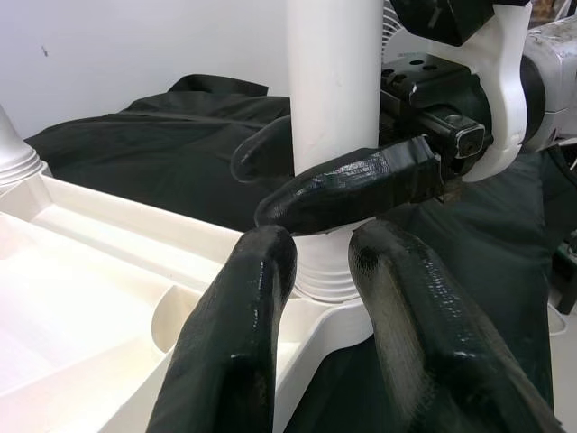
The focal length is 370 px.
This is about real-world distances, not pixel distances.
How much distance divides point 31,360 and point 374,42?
0.752ft

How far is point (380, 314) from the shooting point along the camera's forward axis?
0.251 ft

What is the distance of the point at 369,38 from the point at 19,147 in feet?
1.209

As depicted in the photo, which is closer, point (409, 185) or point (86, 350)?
point (409, 185)

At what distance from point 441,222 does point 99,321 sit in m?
0.253

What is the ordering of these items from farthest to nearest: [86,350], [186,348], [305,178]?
1. [86,350]
2. [305,178]
3. [186,348]

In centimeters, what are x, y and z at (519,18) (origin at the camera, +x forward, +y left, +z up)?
(12.8, -8.0, 6.9)

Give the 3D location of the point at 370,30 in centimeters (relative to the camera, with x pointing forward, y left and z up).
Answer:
(13.1, -2.8, 6.6)

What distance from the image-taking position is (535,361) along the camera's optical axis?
7.62 inches

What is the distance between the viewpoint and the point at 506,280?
0.781 feet

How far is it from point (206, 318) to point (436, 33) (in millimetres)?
133

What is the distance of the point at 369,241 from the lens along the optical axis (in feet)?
0.289

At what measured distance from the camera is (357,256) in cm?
9.3

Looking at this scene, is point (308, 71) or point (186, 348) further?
point (308, 71)

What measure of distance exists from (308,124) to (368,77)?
28 millimetres

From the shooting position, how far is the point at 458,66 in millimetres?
148

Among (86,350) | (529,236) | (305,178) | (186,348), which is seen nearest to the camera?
(186,348)

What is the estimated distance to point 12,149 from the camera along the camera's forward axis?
34.6 centimetres

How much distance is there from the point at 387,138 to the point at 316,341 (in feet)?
0.348

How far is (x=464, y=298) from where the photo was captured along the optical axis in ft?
0.211

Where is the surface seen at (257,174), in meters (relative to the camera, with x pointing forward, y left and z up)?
(0.187, 0.019, 0.020)

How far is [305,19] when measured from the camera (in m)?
0.131
